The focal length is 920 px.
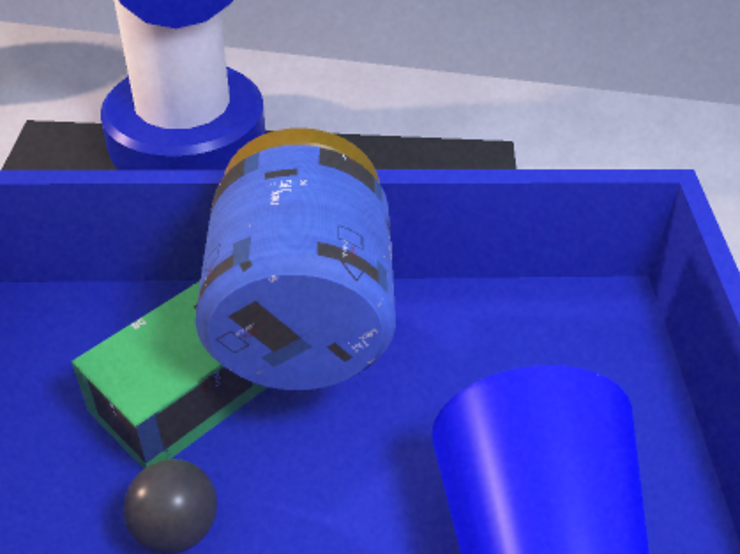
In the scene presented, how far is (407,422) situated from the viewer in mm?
459

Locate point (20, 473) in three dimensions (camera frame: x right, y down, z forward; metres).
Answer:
(-0.163, 0.092, 0.436)

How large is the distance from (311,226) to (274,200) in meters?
0.02

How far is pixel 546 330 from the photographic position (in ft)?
1.65

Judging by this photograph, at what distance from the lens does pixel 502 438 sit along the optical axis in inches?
14.15

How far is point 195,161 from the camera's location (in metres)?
0.56

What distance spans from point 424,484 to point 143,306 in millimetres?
187

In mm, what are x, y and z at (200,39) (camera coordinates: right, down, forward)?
(-99, -138, 533)

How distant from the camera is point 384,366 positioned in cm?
48.4

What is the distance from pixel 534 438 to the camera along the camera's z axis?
35.5 centimetres

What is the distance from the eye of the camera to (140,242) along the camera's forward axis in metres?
0.50

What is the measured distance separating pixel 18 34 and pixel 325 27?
1.25m

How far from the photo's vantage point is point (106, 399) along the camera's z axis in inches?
16.56

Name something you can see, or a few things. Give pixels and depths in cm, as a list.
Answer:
- cup [550,519]: 33.5 cm
- ball [170,507]: 38.5 cm
- jar [297,263]: 36.2 cm

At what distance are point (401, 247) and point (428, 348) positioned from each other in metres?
0.06
